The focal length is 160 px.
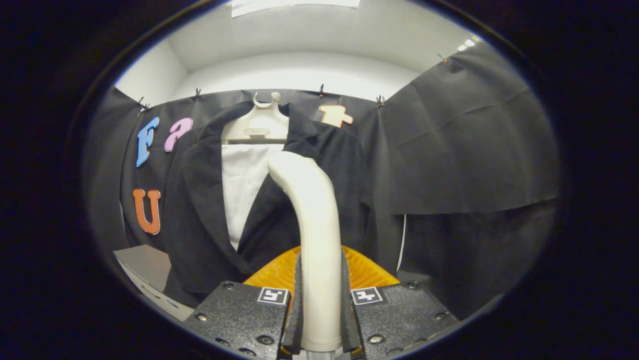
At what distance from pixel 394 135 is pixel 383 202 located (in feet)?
1.28

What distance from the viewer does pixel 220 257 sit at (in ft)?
0.56

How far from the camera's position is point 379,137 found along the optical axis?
0.83 m

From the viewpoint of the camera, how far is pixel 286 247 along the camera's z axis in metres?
0.20

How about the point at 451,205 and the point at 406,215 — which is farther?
the point at 406,215

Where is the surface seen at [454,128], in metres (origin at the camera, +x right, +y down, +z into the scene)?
(0.457, -0.216, 0.388)

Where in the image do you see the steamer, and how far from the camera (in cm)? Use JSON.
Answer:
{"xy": [310, 220], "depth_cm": 11.1}

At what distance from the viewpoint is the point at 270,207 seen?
201 millimetres

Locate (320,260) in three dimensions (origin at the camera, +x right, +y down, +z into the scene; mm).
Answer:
(-2, 58, 93)

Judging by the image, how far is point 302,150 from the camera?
231 millimetres

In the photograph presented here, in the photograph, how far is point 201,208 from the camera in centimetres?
17.4

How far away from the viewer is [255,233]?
0.19m

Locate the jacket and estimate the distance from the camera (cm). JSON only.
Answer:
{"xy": [199, 210], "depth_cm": 17.1}

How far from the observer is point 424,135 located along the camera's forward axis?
1.762 feet

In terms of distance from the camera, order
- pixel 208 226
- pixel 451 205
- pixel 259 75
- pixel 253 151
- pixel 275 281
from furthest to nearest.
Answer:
1. pixel 259 75
2. pixel 451 205
3. pixel 253 151
4. pixel 208 226
5. pixel 275 281

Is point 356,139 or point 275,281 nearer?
point 275,281

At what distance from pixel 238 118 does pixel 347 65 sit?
3.604 ft

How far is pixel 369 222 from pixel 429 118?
1.868ft

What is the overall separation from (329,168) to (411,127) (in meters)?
0.59
